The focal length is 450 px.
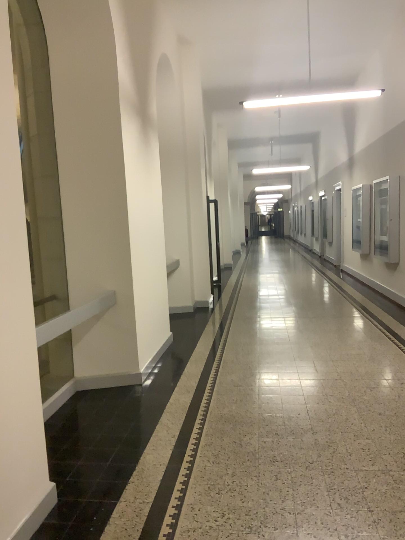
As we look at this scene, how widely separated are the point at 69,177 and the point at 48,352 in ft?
5.47

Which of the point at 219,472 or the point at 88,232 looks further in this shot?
the point at 88,232

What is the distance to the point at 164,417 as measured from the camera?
3.68 meters

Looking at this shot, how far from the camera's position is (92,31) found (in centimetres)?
412

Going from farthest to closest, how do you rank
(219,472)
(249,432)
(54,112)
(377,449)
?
(54,112) > (249,432) > (377,449) > (219,472)

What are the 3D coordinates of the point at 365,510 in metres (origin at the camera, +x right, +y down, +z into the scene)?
(0.88, 1.32, 2.41)

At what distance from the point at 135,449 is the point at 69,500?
2.09ft

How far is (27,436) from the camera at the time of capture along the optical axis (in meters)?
2.38

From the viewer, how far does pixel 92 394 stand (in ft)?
13.7

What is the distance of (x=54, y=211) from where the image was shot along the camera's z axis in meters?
4.34

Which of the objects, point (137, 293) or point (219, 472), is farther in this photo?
point (137, 293)

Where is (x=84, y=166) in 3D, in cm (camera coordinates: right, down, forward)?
(-111, -93, 428)

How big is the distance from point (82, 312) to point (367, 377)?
2713 millimetres

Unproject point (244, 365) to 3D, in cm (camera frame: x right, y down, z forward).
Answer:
(46, 108, 484)

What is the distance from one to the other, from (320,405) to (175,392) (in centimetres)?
131

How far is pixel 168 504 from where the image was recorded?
2535 mm

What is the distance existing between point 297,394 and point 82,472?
6.47 ft

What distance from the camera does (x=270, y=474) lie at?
9.12 ft

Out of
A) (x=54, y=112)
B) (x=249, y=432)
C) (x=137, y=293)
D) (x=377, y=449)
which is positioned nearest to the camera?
(x=377, y=449)

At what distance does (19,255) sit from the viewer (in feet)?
7.84

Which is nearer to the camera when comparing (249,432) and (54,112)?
(249,432)

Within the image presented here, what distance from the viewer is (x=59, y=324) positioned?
340 centimetres

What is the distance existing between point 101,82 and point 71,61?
0.32m
